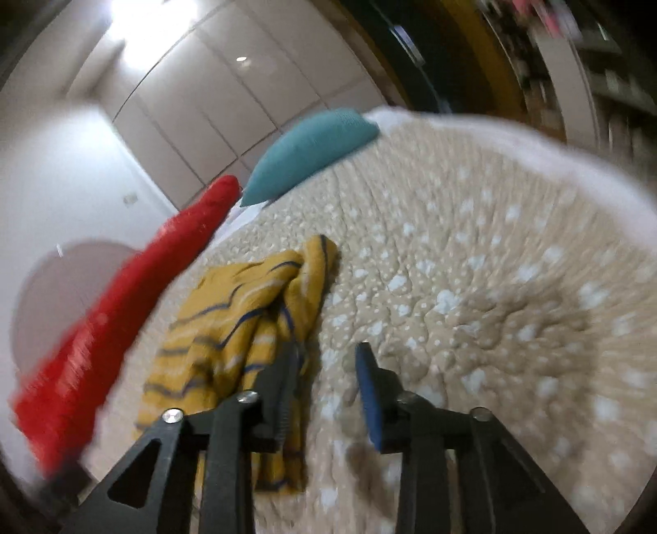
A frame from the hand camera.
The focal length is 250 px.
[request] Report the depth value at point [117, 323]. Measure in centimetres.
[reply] about 51.8 centimetres
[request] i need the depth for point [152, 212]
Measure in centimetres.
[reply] about 187.0 centimetres
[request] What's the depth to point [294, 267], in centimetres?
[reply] about 23.2 centimetres
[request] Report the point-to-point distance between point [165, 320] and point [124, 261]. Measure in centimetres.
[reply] about 142.6 centimetres
